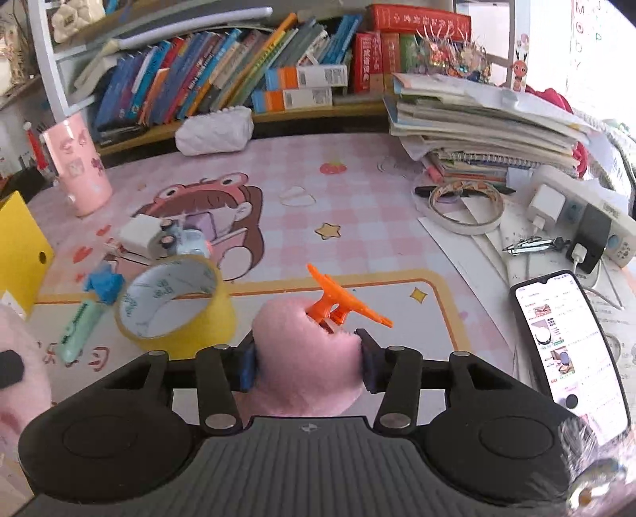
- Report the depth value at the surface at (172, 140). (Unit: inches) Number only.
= 20.5
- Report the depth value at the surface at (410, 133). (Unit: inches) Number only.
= 12.4
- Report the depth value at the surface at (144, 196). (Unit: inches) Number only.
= 15.2
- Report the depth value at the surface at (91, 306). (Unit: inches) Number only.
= 8.8
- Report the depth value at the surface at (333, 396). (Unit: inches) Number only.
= 4.1
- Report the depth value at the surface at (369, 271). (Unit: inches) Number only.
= 9.8
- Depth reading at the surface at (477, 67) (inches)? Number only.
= 16.0
